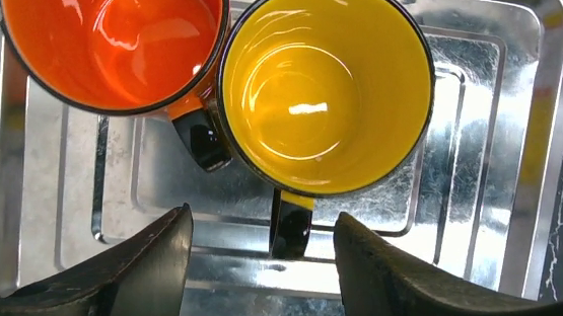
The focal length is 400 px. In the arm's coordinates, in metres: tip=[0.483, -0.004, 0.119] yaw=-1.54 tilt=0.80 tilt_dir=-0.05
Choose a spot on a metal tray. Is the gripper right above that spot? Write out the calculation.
Metal tray: at (73, 179)
Spot straight below the gripper: (251, 188)
Error right in the image ~ -0.107 m
Error up in the image ~ 0.006 m
Image right, in the arm's axes = (cos(yaw), sin(yaw)) = (cos(-1.54), sin(-1.54)) = (0.031, -1.000)
Image up, in the arm's axes = (-sin(yaw), cos(yaw)) = (1.000, 0.031)
Move = error right * image right + error up * image up = -0.107 * (0.031, -1.000) + 0.006 * (1.000, 0.031) = (0.003, 0.107) m
New position = tip + move = (0.483, -0.004) + (0.003, 0.107) = (0.486, 0.103) m
Distance to move = sqrt(0.003**2 + 0.107**2) = 0.107 m
Lined up (within 0.02 m)? 0.107 >= 0.02, so no
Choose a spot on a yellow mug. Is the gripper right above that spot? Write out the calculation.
Yellow mug: at (326, 88)
Spot straight below the gripper: (251, 188)
Error right in the image ~ 0.044 m
Error up in the image ~ 0.061 m
Image right, in the arm's axes = (cos(yaw), sin(yaw)) = (cos(-1.54), sin(-1.54)) = (0.031, -1.000)
Image up, in the arm's axes = (-sin(yaw), cos(yaw)) = (1.000, 0.031)
Move = error right * image right + error up * image up = 0.044 * (0.031, -1.000) + 0.061 * (1.000, 0.031) = (0.062, -0.042) m
New position = tip + move = (0.483, -0.004) + (0.062, -0.042) = (0.545, -0.046) m
Distance to move = sqrt(0.062**2 + (-0.042)**2) = 0.075 m
Lined up (within 0.02 m)? 0.075 >= 0.02, so no
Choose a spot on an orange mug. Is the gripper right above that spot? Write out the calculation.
Orange mug: at (116, 9)
Spot straight below the gripper: (251, 188)
Error right in the image ~ -0.076 m
Error up in the image ~ 0.103 m
Image right, in the arm's axes = (cos(yaw), sin(yaw)) = (cos(-1.54), sin(-1.54)) = (0.031, -1.000)
Image up, in the arm's axes = (-sin(yaw), cos(yaw)) = (1.000, 0.031)
Move = error right * image right + error up * image up = -0.076 * (0.031, -1.000) + 0.103 * (1.000, 0.031) = (0.101, 0.079) m
New position = tip + move = (0.483, -0.004) + (0.101, 0.079) = (0.584, 0.075) m
Distance to move = sqrt(0.101**2 + 0.079**2) = 0.128 m
Lined up (within 0.02 m)? 0.128 >= 0.02, so no
